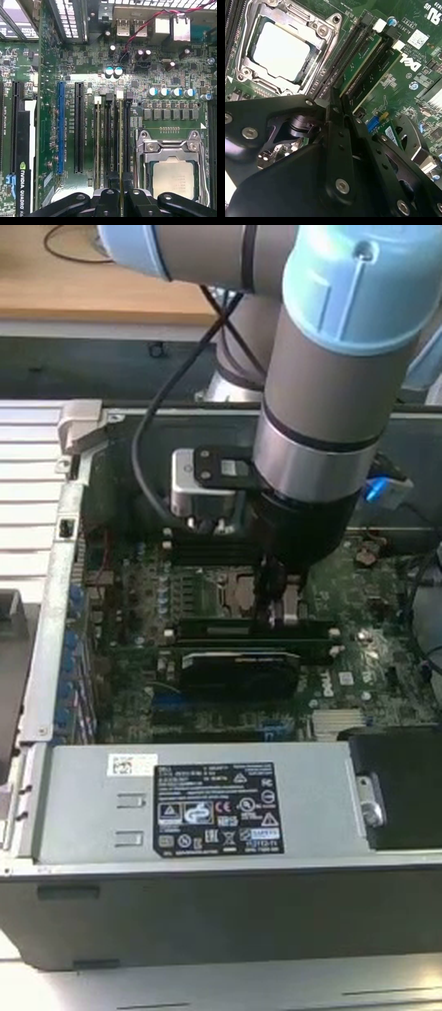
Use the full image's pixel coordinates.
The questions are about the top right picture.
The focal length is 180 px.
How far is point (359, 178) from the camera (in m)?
0.082
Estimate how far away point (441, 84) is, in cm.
15.6
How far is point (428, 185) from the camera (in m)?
0.092
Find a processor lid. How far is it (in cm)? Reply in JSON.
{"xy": [280, 49], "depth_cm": 15.6}
